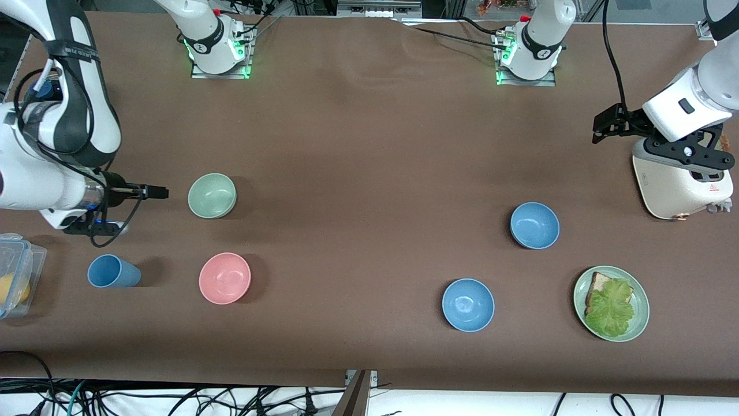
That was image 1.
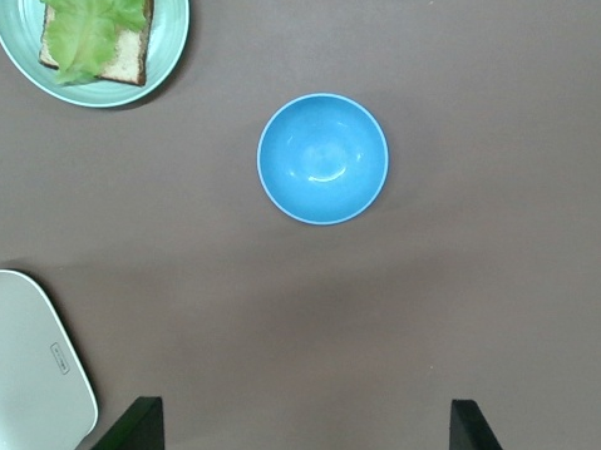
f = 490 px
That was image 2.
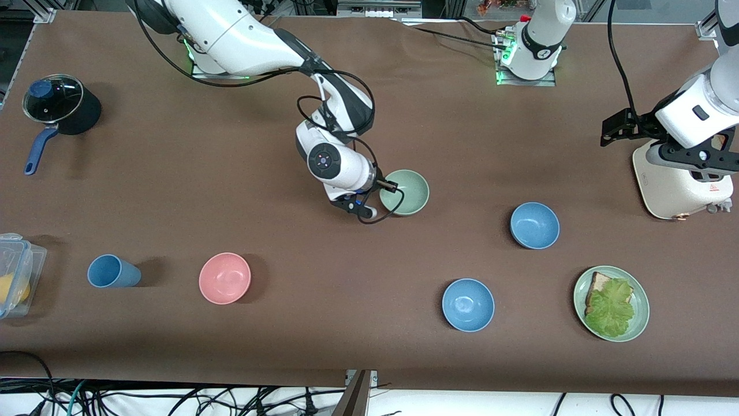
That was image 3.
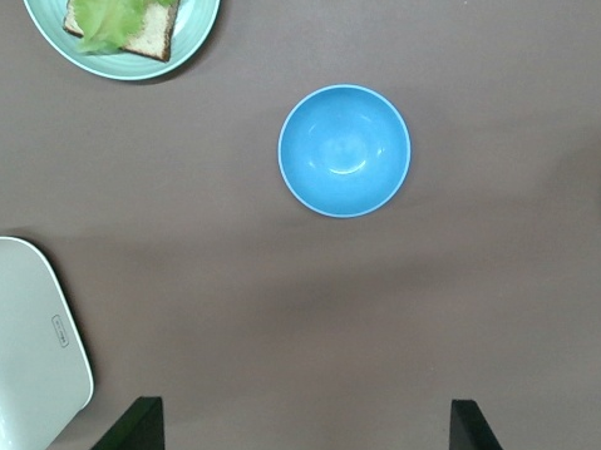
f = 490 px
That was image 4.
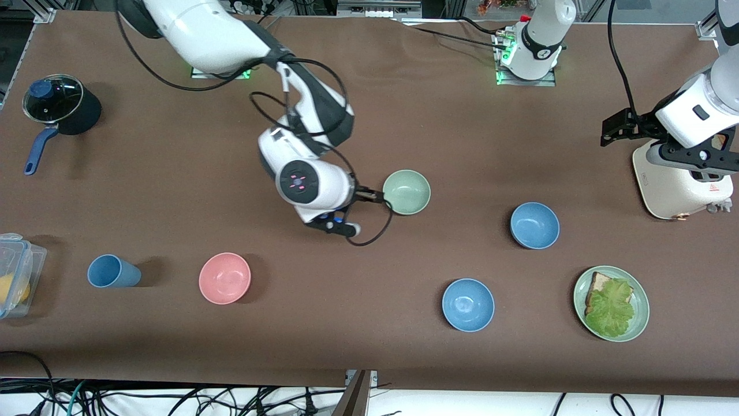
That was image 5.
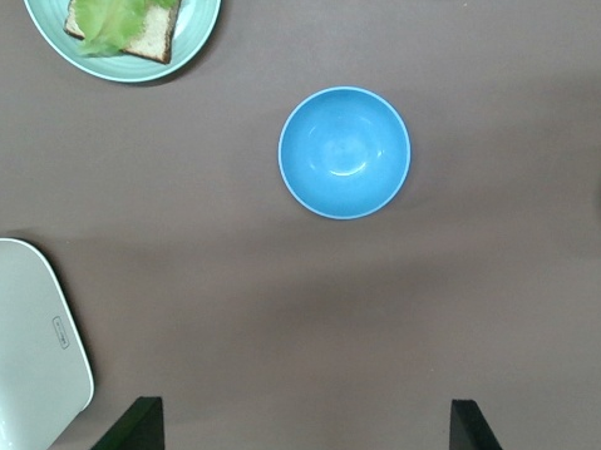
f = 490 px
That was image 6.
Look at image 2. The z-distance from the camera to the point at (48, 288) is 0.61 m.
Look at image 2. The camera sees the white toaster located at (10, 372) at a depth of 0.51 m.
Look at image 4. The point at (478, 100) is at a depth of 0.53 m.
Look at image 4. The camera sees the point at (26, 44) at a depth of 0.54 m.
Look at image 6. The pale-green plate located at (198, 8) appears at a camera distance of 0.52 m.
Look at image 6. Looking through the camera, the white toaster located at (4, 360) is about 0.49 m away.
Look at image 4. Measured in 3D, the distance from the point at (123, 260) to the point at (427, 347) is 0.38 m.
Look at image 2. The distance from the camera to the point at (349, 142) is 0.53 m.
